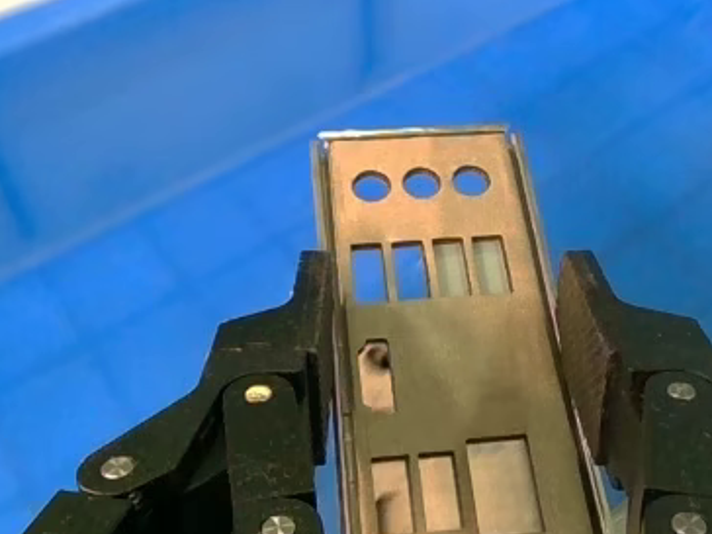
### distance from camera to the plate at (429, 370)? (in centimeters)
15.7 cm

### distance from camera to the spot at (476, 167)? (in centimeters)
18.3 cm

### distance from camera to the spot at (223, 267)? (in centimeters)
24.7 cm

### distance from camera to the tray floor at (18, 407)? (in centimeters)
22.2 cm

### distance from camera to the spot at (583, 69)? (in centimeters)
29.5 cm

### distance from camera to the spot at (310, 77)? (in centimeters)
26.7 cm

